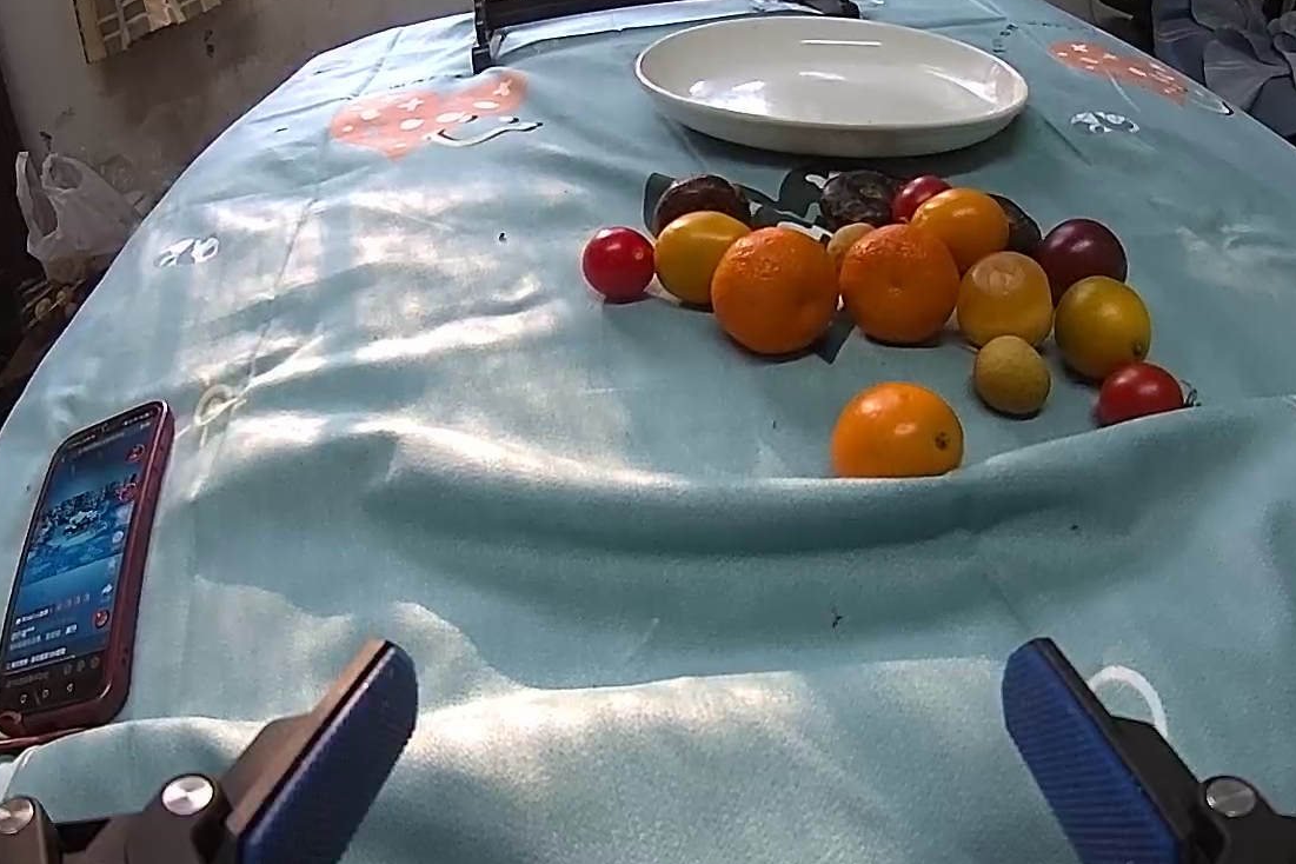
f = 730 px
Which direction, right or left, gets the red tomato at x=619, y=261 over to the white oval plate at x=822, y=86? Answer: Right.
Would you say the red tomato at x=619, y=261 is wider than 1.8 cm? Reply YES or NO. Answer: YES.
Against the white oval plate at x=822, y=86, is the blue cloth at x=710, y=841 farther from or nearer to the camera? Reply farther or closer. Answer: Closer.
